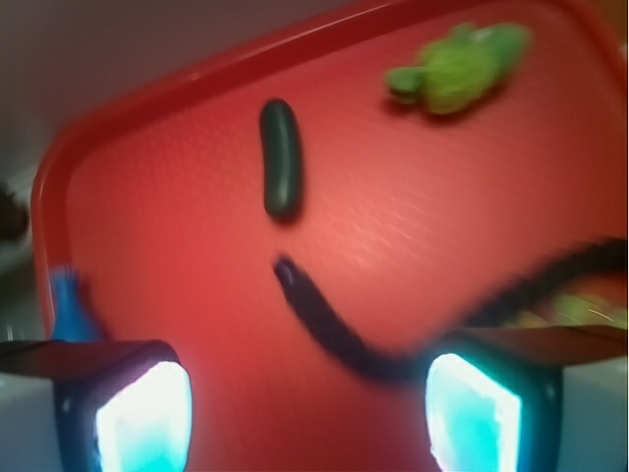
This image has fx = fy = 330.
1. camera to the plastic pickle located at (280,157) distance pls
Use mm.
195 millimetres
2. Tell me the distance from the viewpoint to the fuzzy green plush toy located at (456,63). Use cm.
16.9 centimetres
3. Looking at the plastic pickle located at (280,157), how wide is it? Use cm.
2.4 centimetres
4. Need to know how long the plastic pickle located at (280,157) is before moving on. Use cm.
7.8 centimetres
